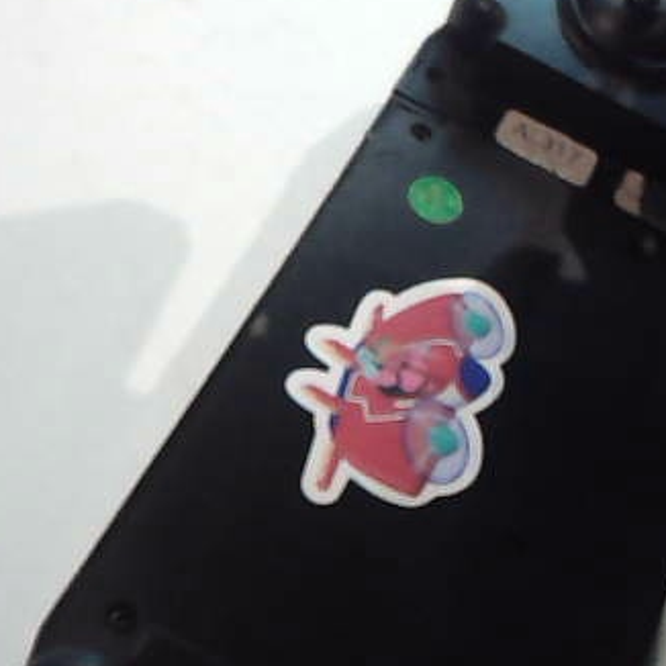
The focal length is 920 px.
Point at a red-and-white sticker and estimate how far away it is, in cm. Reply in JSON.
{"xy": [393, 393], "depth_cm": 15.0}
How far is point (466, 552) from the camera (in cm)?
14.1
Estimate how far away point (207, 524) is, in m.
0.135
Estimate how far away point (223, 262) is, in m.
0.185
